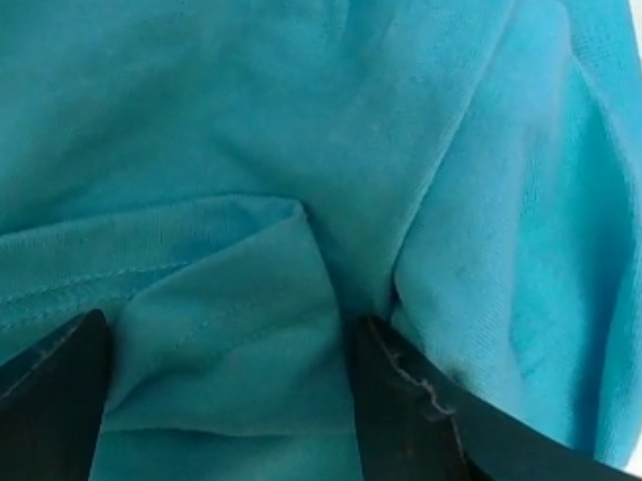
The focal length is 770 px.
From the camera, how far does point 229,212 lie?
147 millimetres

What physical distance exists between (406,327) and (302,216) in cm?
3.1

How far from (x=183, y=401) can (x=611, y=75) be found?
0.360ft

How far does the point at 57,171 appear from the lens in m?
0.141

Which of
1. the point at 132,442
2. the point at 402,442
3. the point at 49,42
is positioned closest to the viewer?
the point at 402,442

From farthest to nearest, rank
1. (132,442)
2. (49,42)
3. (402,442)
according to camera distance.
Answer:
(132,442) > (49,42) > (402,442)

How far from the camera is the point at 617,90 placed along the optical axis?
0.533ft

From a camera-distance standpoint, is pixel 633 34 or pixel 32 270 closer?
pixel 32 270

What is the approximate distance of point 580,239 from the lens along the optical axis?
0.168 m

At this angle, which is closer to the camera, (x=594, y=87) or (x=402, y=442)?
(x=402, y=442)

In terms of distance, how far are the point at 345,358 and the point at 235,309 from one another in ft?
0.081

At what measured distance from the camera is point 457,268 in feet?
0.497

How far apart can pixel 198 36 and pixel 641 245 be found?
0.334 feet

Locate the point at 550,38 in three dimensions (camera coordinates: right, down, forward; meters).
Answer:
(0.044, -0.039, 0.151)

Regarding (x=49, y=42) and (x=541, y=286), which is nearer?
(x=49, y=42)

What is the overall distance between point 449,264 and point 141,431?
0.234ft

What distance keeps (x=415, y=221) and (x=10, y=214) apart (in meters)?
0.077

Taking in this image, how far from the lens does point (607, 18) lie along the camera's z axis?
160mm

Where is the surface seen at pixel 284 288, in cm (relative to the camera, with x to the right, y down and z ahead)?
(-0.7, 0.9, 15.0)

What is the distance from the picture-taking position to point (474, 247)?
15.2cm

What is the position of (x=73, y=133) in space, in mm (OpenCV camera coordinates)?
(-46, -20, 139)

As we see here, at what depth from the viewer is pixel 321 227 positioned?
150 mm

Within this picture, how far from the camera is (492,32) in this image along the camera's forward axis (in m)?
0.143
